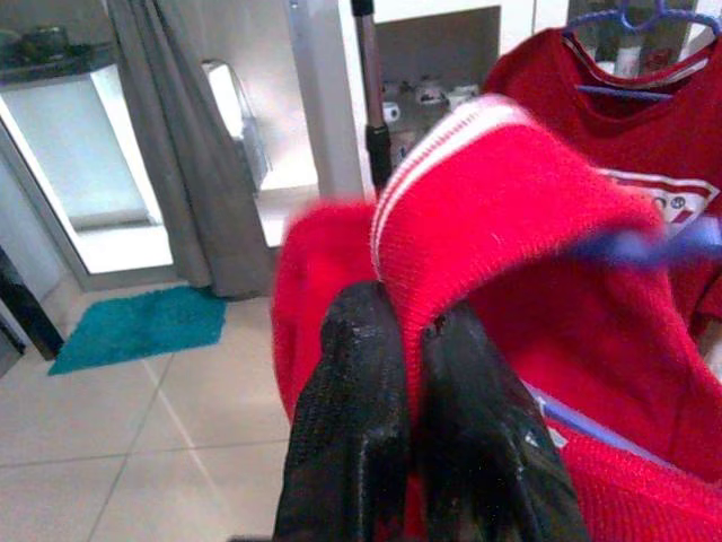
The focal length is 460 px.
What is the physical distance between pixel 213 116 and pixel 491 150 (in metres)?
1.205

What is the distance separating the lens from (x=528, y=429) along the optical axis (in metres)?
0.060

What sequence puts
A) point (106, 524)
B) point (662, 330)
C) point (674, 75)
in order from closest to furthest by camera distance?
point (662, 330) → point (674, 75) → point (106, 524)

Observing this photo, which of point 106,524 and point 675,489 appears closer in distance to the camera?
point 675,489

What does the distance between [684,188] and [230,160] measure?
1.026 m

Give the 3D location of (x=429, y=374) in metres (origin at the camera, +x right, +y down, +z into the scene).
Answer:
(0.009, 0.015, 0.067)

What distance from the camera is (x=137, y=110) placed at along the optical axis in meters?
1.139

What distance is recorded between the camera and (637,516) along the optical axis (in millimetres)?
75

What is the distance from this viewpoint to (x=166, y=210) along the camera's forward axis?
1.282 meters

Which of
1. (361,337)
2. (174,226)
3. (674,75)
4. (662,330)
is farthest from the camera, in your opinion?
(174,226)

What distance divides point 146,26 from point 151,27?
0.013m

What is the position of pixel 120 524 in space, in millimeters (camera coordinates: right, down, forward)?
(-507, 514, 934)

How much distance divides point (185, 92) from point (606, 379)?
120.1cm

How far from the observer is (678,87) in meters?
0.471

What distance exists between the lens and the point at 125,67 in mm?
1083

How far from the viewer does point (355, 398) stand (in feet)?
0.201

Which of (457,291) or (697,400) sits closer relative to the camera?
(457,291)

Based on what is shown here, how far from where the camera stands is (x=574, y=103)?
532mm

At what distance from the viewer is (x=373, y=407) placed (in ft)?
0.197

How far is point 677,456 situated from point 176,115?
4.086 feet

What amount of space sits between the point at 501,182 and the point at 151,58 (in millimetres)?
1220

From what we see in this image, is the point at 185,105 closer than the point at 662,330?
No

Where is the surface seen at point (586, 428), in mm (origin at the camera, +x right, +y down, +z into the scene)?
(47, 34, 100)
